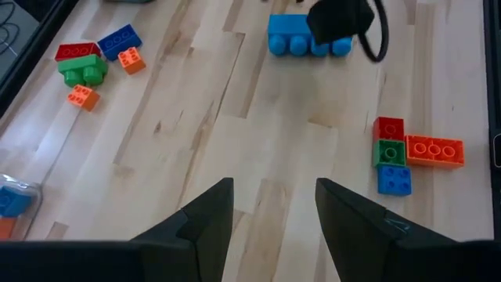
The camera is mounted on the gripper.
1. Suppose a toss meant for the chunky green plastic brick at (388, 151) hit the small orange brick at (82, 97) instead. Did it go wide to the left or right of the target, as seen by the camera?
left
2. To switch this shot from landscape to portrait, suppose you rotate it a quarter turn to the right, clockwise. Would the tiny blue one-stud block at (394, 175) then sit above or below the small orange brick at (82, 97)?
below
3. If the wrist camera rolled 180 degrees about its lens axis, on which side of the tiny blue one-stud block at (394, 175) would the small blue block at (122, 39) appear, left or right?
right
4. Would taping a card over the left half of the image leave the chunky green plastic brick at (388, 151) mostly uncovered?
yes
